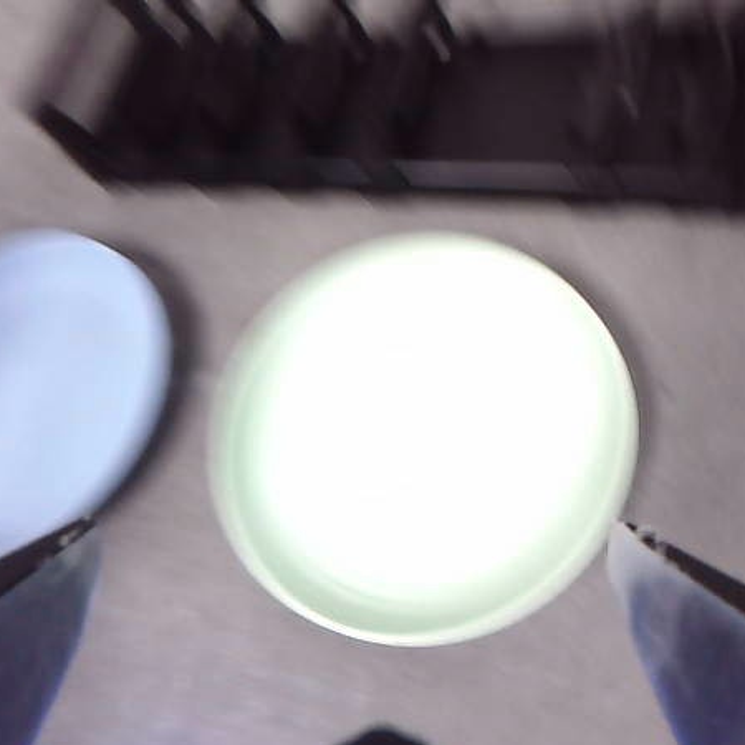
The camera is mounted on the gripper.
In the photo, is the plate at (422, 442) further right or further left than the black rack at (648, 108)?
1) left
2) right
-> 1
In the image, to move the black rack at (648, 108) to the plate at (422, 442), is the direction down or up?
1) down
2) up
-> 1
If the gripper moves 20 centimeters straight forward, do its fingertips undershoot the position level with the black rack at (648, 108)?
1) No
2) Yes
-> 2
